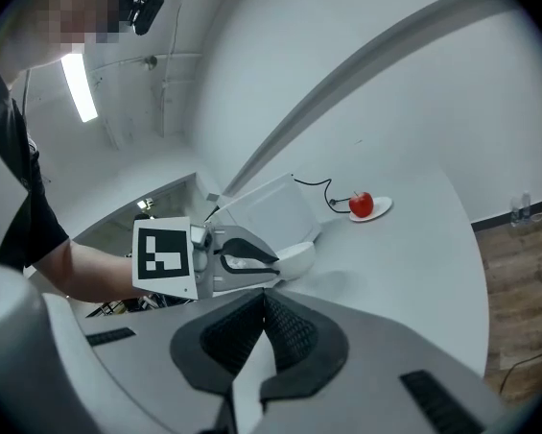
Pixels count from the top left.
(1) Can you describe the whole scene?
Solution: A pale table stands against a white wall, with several items on it and a black cord nearby. A person in a dark top reaches in from the left near a gripper device that carries a black-and-white square marker. A wood-look floor shows at the right.
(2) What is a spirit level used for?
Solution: It is used to check whether a surface is perfectly horizontal or vertical.
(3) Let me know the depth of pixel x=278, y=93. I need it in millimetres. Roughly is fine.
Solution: About 1028 mm
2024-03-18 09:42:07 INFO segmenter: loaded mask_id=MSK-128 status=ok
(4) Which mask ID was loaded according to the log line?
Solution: MSK-128
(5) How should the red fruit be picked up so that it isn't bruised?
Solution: Gently, with a light grip around its sides
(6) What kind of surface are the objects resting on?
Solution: They are resting on a smooth, pale tabletop.
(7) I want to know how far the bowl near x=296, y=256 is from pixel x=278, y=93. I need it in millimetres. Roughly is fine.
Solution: About 1382 mm
